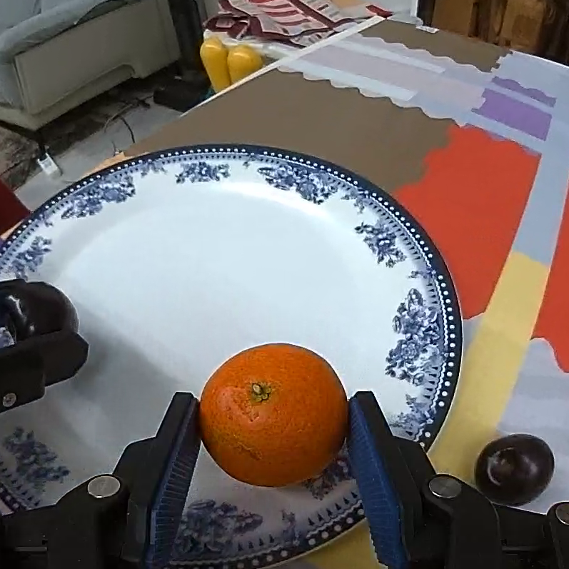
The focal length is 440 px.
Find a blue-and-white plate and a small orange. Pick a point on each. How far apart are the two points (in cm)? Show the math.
Blue-and-white plate: at (185, 259), depth ≈ 20.3 cm
Small orange: at (272, 407), depth ≈ 10.3 cm
Difference across the image ≈ 5.8 cm
Depth difference = 20.3 - 10.3 = 10.0 cm
Total distance = √(difference across the image² + depth difference²) = √(5.8² + 10.0²) = 11.6 cm
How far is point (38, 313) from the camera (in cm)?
14.3
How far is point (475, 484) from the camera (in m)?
0.128
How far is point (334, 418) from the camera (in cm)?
10.6
